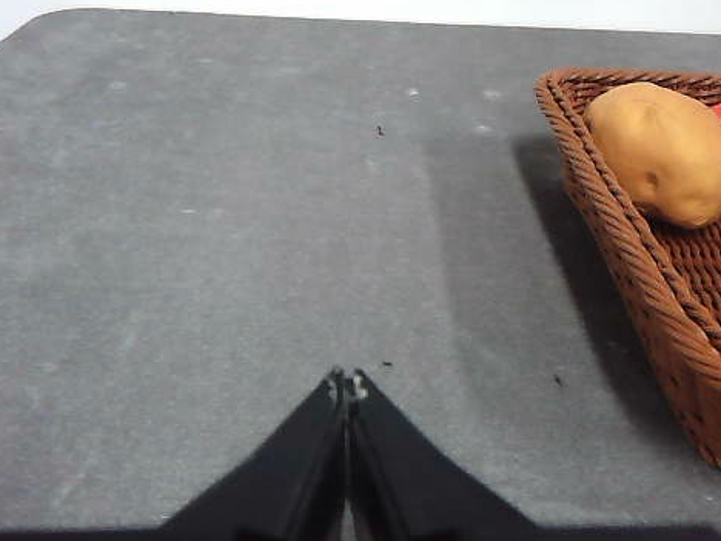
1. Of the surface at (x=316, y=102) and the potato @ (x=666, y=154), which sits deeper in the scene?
the surface at (x=316, y=102)
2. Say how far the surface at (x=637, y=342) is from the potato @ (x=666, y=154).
~9.9 centimeters
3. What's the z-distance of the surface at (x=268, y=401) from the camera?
~28.1 centimeters
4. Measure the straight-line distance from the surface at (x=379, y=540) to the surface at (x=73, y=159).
~40.4 centimeters
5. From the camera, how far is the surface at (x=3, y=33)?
~72.3 centimeters
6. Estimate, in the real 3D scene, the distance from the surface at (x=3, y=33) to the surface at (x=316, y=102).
~40.8 centimeters
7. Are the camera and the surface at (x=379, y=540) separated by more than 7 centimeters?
yes
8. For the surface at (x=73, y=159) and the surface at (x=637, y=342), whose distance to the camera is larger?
the surface at (x=73, y=159)
